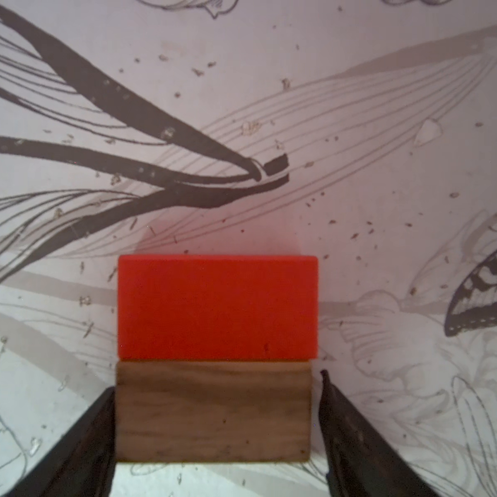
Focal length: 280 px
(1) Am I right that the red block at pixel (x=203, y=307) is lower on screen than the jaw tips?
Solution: no
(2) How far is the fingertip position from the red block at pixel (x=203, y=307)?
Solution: 3.5 cm
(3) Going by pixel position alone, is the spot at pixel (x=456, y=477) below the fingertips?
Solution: yes
